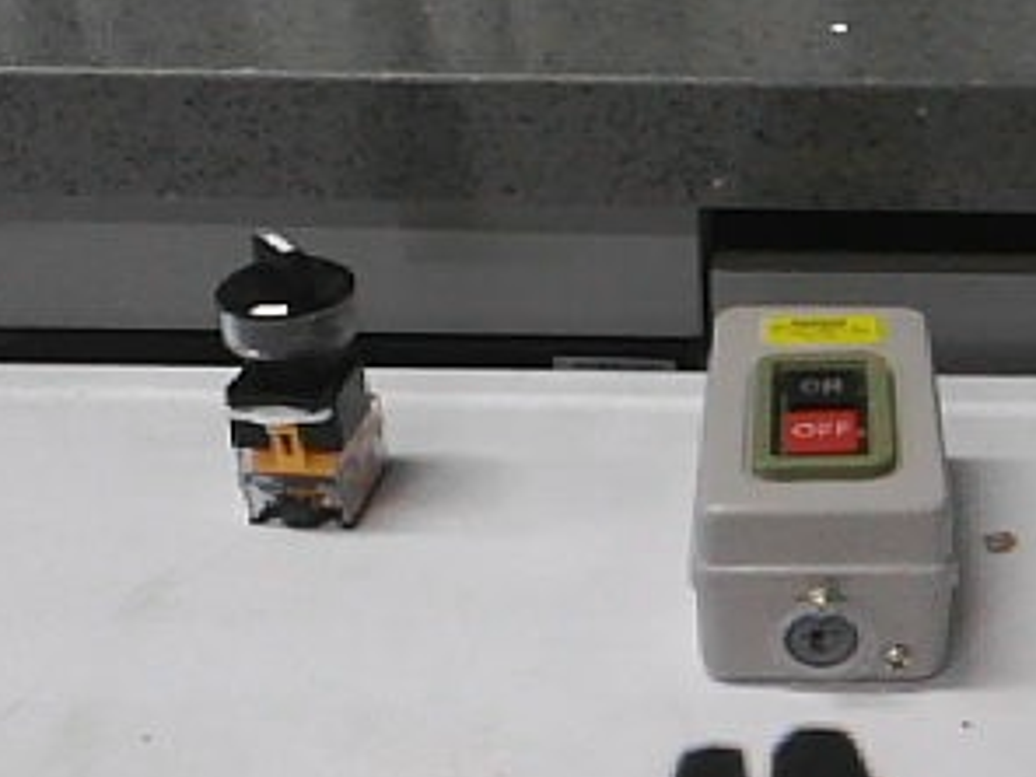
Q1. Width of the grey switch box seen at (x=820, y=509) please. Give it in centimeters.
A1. 5.4 centimeters

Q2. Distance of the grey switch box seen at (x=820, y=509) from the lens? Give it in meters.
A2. 0.371 meters

